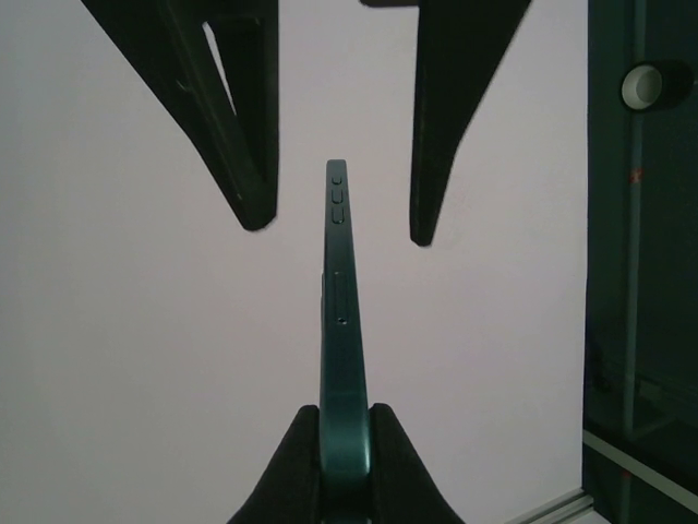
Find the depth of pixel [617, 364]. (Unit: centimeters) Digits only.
249.1

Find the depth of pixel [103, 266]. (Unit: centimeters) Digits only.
47.4

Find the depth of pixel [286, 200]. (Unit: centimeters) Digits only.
53.2

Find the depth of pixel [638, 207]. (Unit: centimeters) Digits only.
236.7

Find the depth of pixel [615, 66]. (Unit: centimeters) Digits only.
217.9

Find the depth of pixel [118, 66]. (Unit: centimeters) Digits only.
44.7

